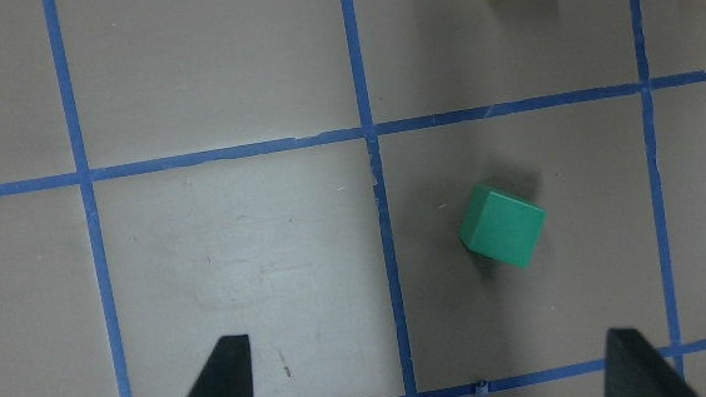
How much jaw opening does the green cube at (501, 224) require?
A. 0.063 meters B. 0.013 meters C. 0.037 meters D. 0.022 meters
A
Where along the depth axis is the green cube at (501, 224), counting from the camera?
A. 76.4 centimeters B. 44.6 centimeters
B
